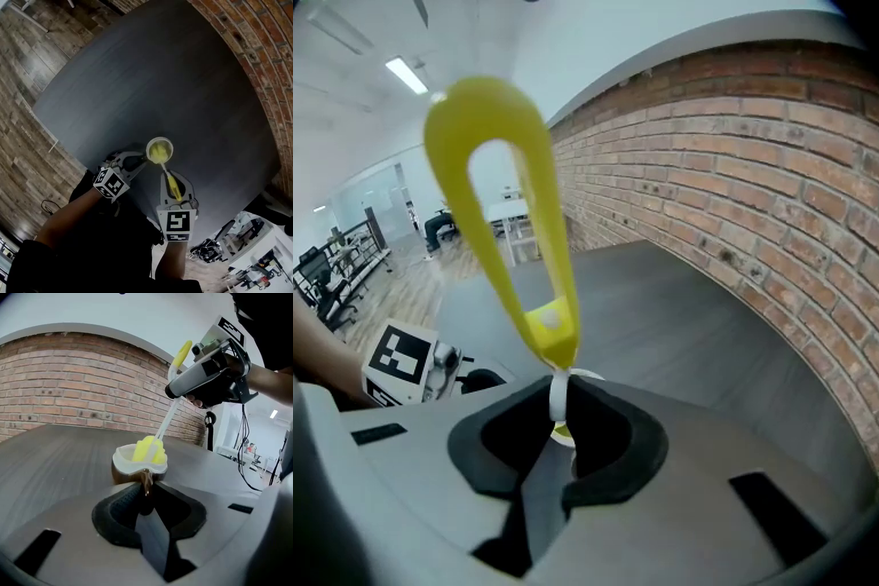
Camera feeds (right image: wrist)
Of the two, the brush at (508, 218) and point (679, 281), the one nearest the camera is point (679, 281).
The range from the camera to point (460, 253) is 2.223m.
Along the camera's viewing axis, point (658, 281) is 0.484m out.
